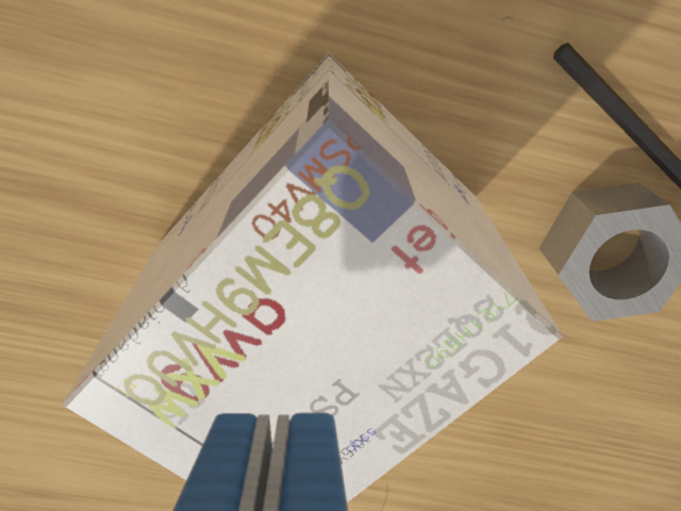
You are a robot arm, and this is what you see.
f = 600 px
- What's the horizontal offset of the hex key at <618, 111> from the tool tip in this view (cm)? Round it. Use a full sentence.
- In the left-right direction, the hex key at <618, 111> is displaced from the claw by 8 cm right.
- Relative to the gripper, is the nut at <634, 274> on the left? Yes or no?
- no
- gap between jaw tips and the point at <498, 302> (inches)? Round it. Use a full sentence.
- The separation between the fingertips and the point at <498, 302> measures 2 in.
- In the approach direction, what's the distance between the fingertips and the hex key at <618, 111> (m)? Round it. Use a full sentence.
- The along-axis distance from the fingertips to the hex key at <618, 111> works out to 0.10 m.
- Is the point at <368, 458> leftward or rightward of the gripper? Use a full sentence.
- Horizontally, the point at <368, 458> is offset from the gripper to the right.
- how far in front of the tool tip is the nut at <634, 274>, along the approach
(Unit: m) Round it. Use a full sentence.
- The gripper's remaining advance to be level with the nut at <634, 274> is 0.09 m.
